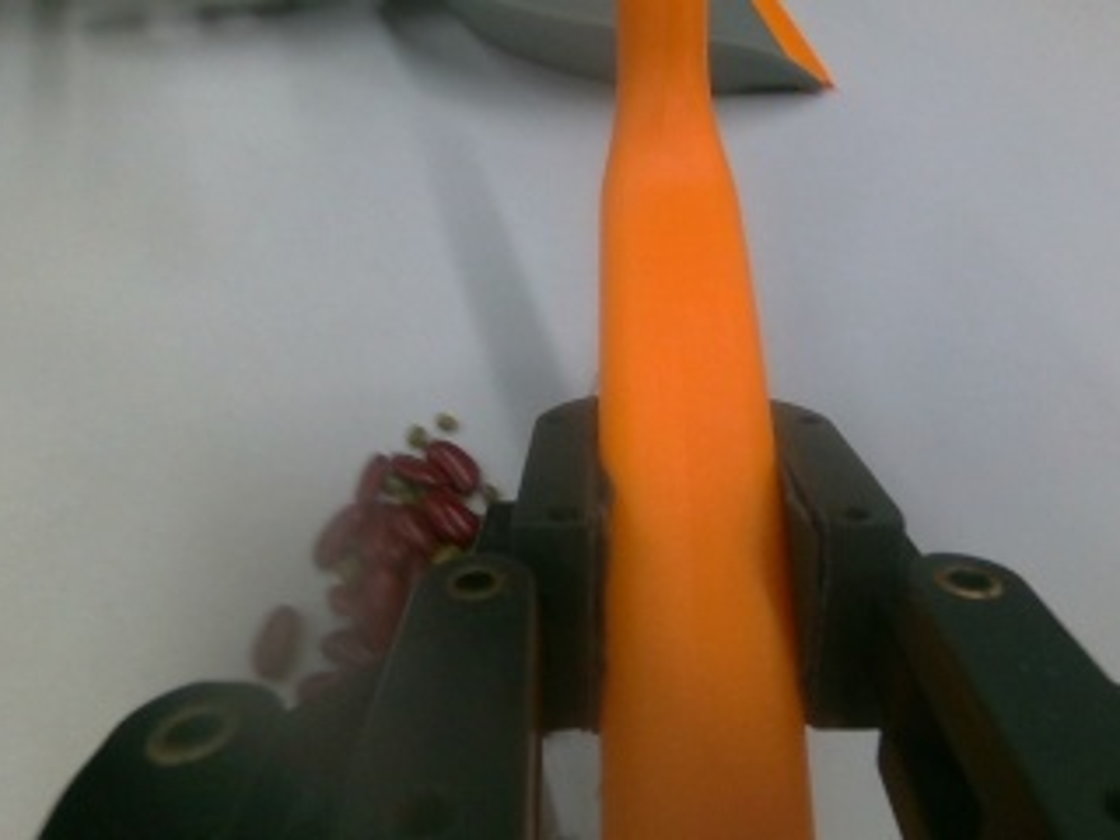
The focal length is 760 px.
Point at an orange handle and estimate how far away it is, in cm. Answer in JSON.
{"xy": [701, 708], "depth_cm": 7.4}
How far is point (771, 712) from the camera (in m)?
0.074
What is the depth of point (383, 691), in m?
0.057
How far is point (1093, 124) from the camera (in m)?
0.273
